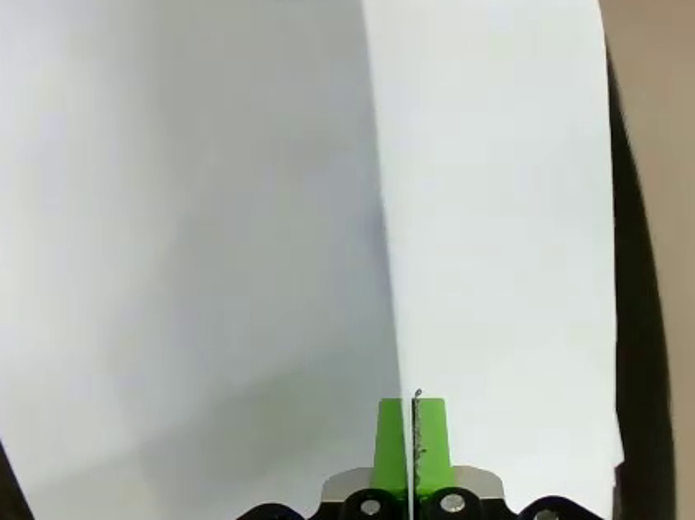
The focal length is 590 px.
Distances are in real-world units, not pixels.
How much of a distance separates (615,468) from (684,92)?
22.9 centimetres

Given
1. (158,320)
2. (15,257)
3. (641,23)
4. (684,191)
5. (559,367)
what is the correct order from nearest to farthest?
(15,257), (158,320), (559,367), (641,23), (684,191)

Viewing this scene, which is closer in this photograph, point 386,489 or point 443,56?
point 386,489

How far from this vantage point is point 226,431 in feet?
0.536

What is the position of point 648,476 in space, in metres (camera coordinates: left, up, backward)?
(-0.156, -0.114, -0.269)

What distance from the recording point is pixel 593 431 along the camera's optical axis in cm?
25.2

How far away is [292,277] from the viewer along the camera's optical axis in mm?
174

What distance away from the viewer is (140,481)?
0.491 ft

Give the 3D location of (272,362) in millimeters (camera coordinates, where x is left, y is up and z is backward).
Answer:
(22, -30, -172)

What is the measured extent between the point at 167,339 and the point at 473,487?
0.090 m

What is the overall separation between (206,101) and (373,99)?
0.056 meters

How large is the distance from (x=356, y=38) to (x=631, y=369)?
0.638 ft

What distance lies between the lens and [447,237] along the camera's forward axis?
0.664 feet

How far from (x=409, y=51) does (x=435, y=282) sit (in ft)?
0.261

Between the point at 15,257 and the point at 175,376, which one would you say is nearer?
the point at 15,257

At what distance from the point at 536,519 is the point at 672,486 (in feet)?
0.767

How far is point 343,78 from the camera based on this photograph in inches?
7.18

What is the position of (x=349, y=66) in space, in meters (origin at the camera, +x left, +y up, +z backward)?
(0.000, 0.062, -0.184)

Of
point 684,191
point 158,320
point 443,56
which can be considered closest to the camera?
point 158,320

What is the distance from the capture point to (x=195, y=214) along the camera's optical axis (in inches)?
6.23

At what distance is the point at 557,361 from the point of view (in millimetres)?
233

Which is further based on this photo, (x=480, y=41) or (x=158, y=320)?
(x=480, y=41)

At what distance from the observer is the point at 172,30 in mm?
153
